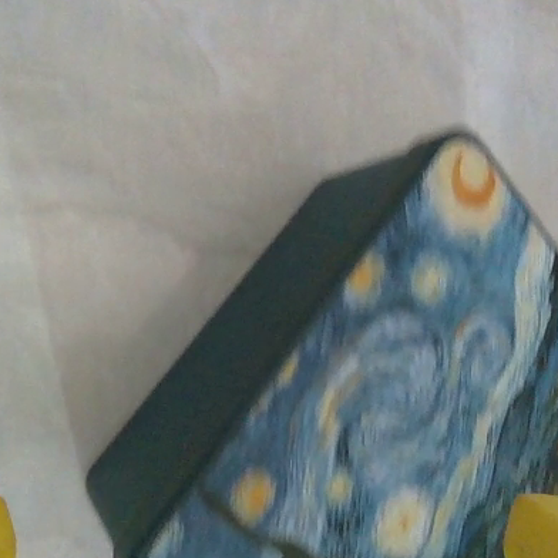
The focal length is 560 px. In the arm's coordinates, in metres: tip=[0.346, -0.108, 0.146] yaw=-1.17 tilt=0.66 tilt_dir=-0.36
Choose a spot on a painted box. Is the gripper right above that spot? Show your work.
Painted box: at (407, 369)
Spot straight below the gripper: (94, 412)
Error right in the picture ≈ 0.078 m
Error up in the picture ≈ 0.018 m
Picture right, in the arm's axes = (cos(yaw), sin(yaw)) = (cos(-1.17), sin(-1.17)) = (0.390, -0.921)
Picture up, in the arm's axes = (-sin(yaw), cos(yaw)) = (0.921, 0.390)
Move = error right · picture right + error up · picture up = 0.078 · (0.390, -0.921) + 0.018 · (0.921, 0.390) = (0.047, -0.065) m
Target = tip + move = (0.346, -0.108) + (0.047, -0.065) = (0.393, -0.173) m
Distance to move = √(0.047² + (-0.065)²) = 0.080 m
Lined up (within 0.02 m)? 0.080 ≥ 0.02, so no
